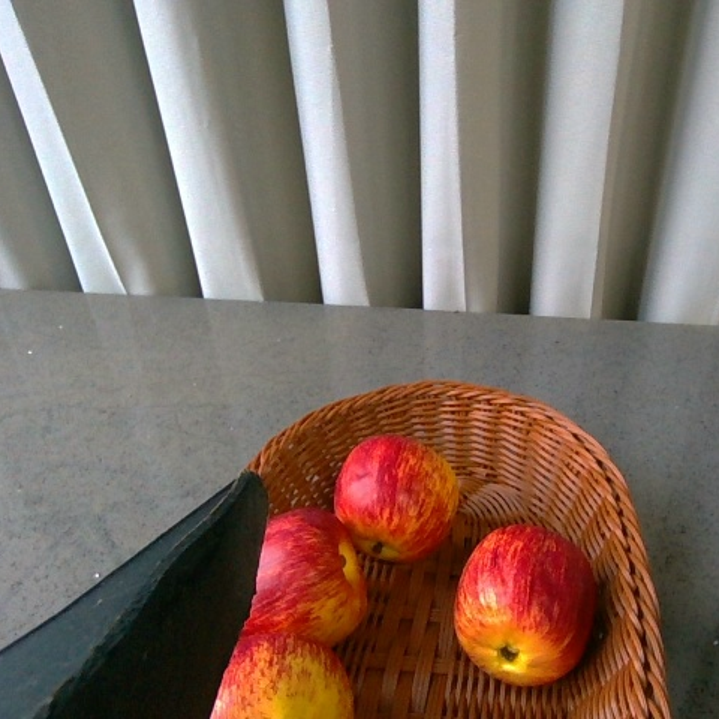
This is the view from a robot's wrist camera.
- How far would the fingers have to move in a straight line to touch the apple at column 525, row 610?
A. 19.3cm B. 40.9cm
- A. 19.3cm
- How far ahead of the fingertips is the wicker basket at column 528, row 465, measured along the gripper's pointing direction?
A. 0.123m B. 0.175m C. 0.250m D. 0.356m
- C. 0.250m
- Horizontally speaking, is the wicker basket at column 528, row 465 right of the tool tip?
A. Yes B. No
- A. Yes
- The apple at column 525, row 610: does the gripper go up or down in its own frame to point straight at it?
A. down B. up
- A. down
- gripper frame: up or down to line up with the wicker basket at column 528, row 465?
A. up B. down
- B. down
